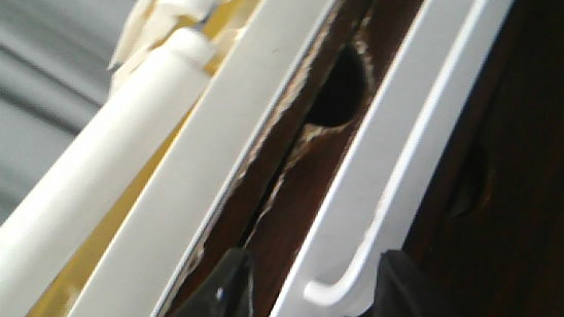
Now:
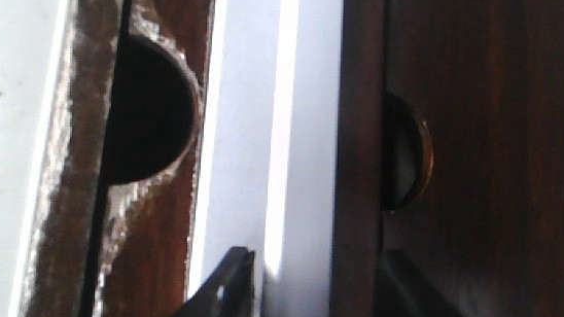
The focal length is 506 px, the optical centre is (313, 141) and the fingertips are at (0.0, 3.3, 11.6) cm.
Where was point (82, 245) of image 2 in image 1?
[285, 146]
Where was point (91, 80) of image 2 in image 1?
[322, 62]
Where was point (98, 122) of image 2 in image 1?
[317, 86]
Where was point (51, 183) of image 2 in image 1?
[285, 106]
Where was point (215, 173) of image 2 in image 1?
[364, 141]
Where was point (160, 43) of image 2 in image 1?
[362, 56]
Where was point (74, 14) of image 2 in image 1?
[330, 23]
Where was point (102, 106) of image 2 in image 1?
[321, 78]
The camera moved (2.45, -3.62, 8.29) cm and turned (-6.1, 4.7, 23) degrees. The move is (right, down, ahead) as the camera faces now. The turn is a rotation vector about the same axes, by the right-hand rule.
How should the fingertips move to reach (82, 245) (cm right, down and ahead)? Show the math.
Match in image 1: (285, 146)
Lens distortion: small
With the camera's turn undone = (285, 146) rotated by (6.1, -4.7, -23) degrees = (237, 112)
Parallax in x = 237 - 82 = 155 px
Pixels from centre = 237 - 313 = -76 px
Depth = (focal length * move right - pixels from centre * move ahead) / parallax = (506 * 2.45 - (-76) * 8.29) / 155 = (1239.7 - (-630.04)) / 155 = 1869.74 / 155 = 12.1 cm
Right of the camera = (x - centre x) * depth / focal length = (82 - 313) * 12.1 / 506 = -5.5 cm
Down from the camera = (y - centre y) * depth / focal length = (245 - 141) * 12.1 / 506 = 2.5 cm
Offset = (right, down, depth) - fingertips = (-5.5, 2.5, 12.1) - (0.0, 3.3, 11.6) = (-5.5, -0.8, 0.5) cm
Between the fingers? no
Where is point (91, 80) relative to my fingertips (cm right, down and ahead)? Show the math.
Match in image 1: (322, 62)
Lens distortion: small
With the camera's turn undone = (322, 62) rotated by (6.1, -4.7, -23) degrees = (238, 18)
Parallax in x = 238 - 91 = 147 px
Pixels from centre = 238 - 313 = -75 px
Depth = (focal length * move right - pixels from centre * move ahead) / parallax = (506 * 2.45 - (-75) * 8.29) / 147 = (1239.7 - (-621.75)) / 147 = 1861.45 / 147 = 12.7 cm
Right of the camera = (x - centre x) * depth / focal length = (91 - 313) * 12.7 / 506 = -5.6 cm
Down from the camera = (y - centre y) * depth / focal length = (80 - 141) * 12.7 / 506 = -1.5 cm
Offset = (right, down, depth) - fingertips = (-5.6, -1.5, 12.7) - (0.0, 3.3, 11.6) = (-5.6, -4.8, 1.1) cm
Between the fingers? no
